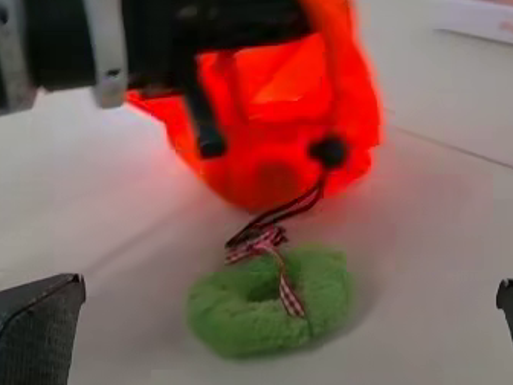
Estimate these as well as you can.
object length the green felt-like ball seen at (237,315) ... 7.0 cm.
